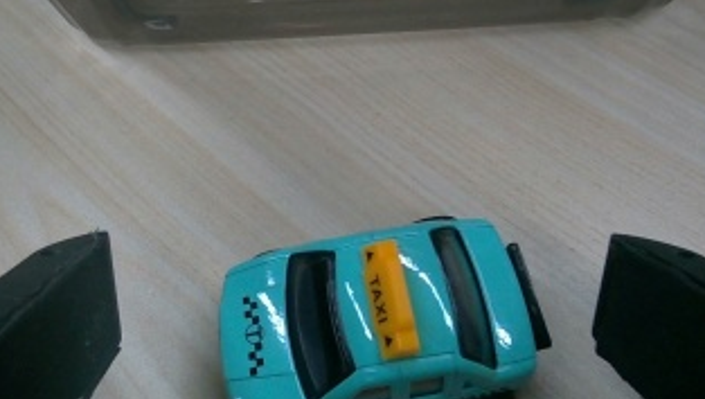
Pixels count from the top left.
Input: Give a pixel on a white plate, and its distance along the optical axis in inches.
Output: I can't see the white plate here.
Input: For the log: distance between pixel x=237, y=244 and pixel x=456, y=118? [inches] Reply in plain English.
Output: ~2.8 inches
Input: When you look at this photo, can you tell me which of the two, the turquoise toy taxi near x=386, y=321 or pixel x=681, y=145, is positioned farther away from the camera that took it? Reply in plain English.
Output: That would be pixel x=681, y=145.
